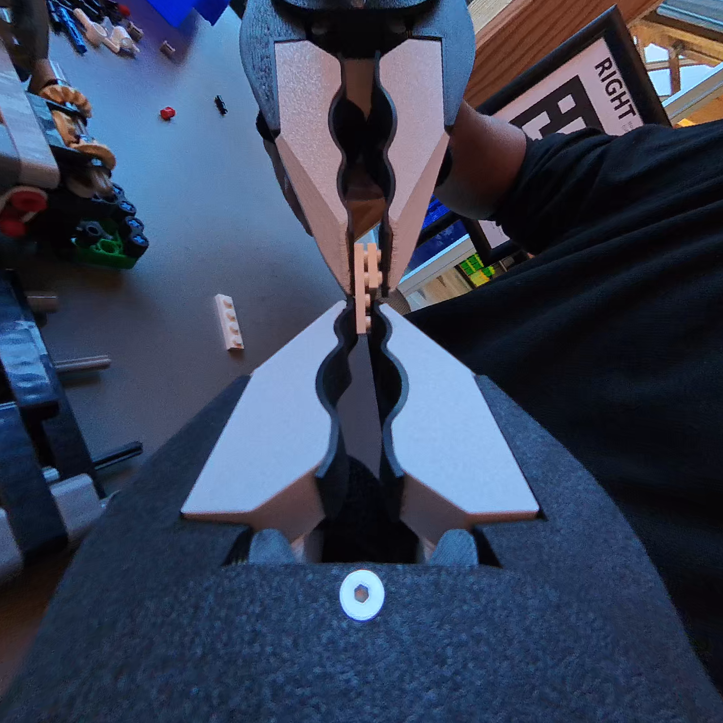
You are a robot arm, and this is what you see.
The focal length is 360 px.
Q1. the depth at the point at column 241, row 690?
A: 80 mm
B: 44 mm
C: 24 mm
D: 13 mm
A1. B

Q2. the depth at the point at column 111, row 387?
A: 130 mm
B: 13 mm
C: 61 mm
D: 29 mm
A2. A

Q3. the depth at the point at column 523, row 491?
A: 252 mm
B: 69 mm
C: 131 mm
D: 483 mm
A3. B

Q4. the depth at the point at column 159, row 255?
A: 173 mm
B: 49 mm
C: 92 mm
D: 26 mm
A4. A

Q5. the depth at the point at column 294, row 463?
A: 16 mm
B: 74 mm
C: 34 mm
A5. B

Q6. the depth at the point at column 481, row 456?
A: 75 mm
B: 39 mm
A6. A

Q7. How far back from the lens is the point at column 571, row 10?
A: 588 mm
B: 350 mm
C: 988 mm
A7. A

